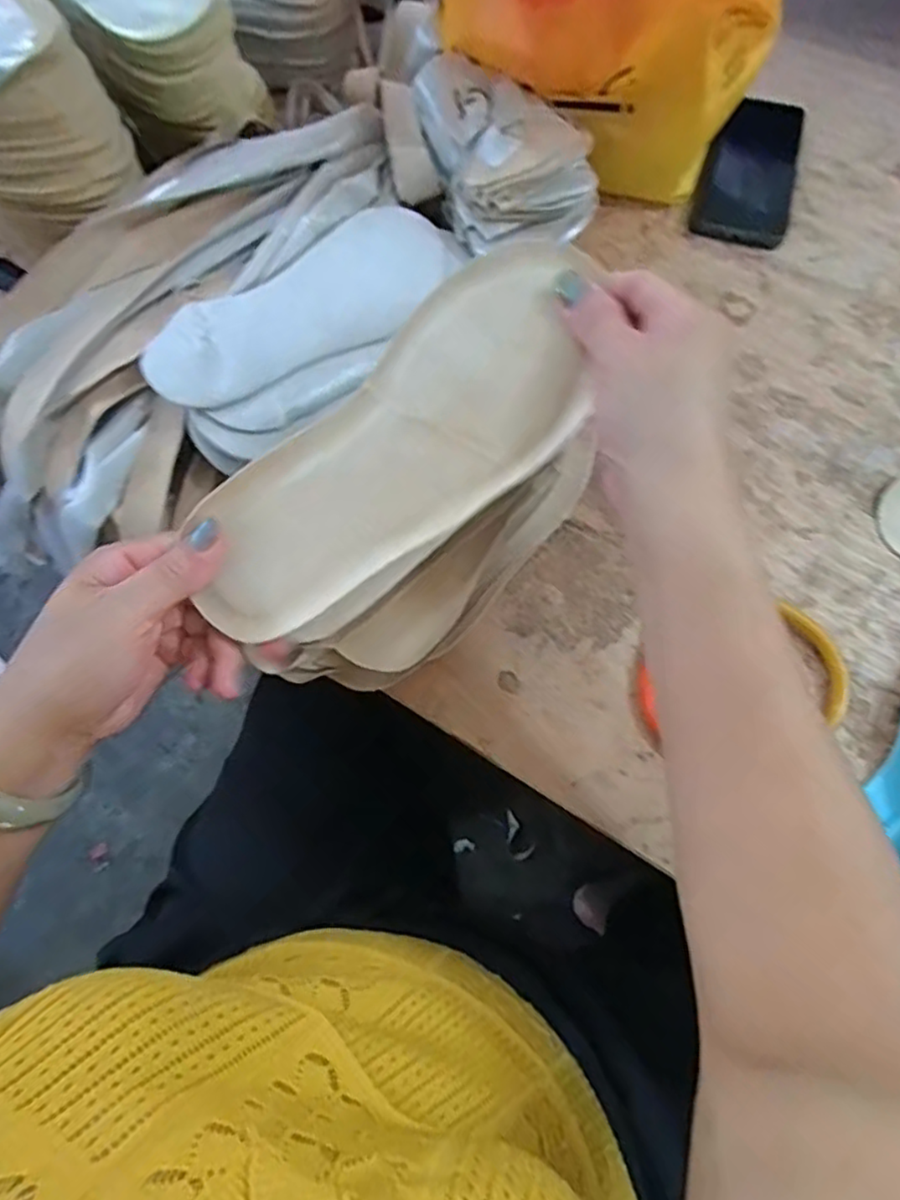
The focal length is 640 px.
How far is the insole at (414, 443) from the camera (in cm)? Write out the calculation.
Edges: (199, 611), (587, 262)
Physical size parallel to the image plane ≈ 24.6 cm
Apparent size = √((587 − 199)² + (611 − 262)²) = 522 px
Distance = focal length × physical size / apparent size = 640 × 24.6 / 522 = 30.2 cm
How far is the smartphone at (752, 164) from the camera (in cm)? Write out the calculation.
Edges: (761, 99), (732, 243)
Physical size parallel to the image plane ≈ 12.5 cm
Apparent size = √((761 − 732)² + (243 − 99)²) = 147 px
Distance = focal length × physical size / apparent size = 640 × 12.5 / 147 = 54.4 cm
